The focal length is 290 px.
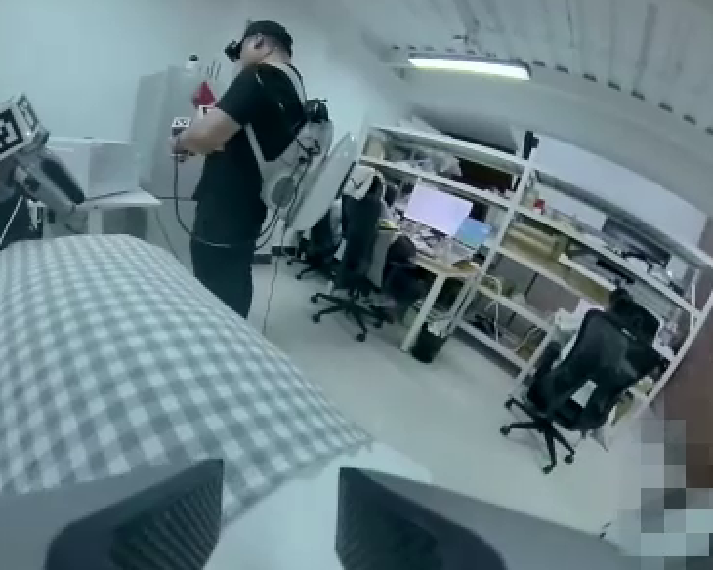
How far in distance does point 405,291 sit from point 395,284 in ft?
0.51

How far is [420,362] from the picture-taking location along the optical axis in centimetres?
214.3

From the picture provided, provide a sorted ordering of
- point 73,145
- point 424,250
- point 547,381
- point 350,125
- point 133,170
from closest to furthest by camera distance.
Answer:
point 73,145 < point 133,170 < point 547,381 < point 424,250 < point 350,125

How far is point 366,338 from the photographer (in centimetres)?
216.7

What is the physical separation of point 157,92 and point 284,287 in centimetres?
170.7

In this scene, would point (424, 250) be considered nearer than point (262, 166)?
No

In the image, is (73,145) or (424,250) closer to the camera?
(73,145)

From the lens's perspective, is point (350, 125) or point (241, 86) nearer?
point (241, 86)

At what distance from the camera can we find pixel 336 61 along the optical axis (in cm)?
264.7

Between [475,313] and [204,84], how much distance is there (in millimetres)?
2999

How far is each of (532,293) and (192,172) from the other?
3829 millimetres

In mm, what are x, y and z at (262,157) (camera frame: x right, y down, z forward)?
(-299, -440, 940)

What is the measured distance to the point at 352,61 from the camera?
9.260 ft

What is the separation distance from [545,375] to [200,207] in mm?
2004

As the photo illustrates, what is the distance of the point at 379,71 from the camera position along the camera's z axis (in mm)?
3201

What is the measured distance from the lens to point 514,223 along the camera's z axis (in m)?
2.57

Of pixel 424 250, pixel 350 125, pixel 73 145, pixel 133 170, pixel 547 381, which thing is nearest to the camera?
pixel 73 145

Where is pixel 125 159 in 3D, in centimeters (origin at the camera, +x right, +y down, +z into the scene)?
(-97.4, -59.7, 102.3)

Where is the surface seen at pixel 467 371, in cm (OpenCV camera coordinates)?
(88.6, 65.4, 227.0)

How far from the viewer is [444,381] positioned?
2.01 m

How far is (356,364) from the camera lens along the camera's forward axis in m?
1.83

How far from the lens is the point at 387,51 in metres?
3.17

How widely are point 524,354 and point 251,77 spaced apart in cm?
277.6
